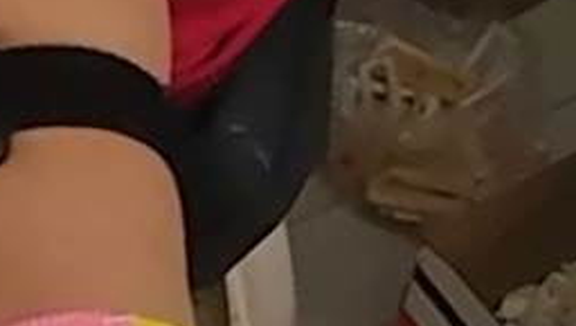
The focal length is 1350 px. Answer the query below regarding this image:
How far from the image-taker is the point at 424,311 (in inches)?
45.45

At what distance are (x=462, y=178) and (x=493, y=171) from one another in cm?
3.3

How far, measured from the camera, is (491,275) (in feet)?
4.486

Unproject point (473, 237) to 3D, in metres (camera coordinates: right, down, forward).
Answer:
(0.191, 0.076, 1.386)

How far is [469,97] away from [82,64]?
1136mm

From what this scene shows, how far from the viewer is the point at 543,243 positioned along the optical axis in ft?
4.506

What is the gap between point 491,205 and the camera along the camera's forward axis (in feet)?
4.576

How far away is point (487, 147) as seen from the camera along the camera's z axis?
142.9 centimetres

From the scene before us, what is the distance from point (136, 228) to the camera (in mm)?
303

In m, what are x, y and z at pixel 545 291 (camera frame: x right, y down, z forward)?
(0.255, 0.127, 1.333)

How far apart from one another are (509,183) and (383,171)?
14.4cm

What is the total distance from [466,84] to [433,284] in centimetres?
39.7

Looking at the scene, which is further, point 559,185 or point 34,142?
point 559,185

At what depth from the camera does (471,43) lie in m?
1.467

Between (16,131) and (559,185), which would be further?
(559,185)

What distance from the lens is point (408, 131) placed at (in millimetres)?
1420

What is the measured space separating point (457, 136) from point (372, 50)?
14.1 centimetres

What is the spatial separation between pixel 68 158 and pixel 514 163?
3.881ft

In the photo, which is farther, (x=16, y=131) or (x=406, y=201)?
(x=406, y=201)

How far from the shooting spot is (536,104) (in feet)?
4.935

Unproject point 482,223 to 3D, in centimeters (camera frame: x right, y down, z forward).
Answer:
(20.0, 6.2, 138.5)
